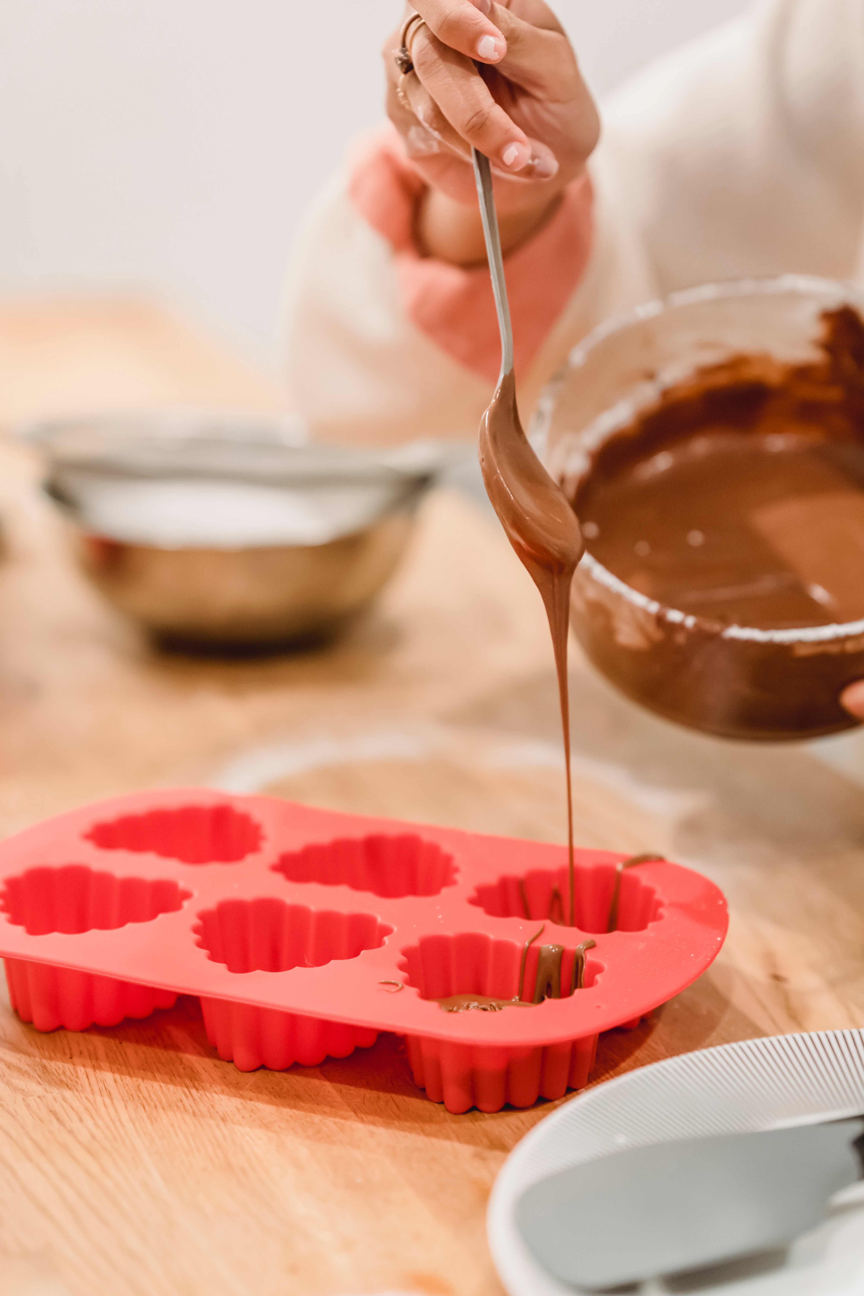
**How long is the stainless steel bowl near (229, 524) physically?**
about 187 mm

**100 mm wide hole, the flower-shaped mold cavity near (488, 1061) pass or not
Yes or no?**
yes

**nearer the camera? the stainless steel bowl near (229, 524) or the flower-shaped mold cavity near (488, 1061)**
the flower-shaped mold cavity

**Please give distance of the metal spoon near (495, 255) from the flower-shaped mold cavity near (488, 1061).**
about 278 mm

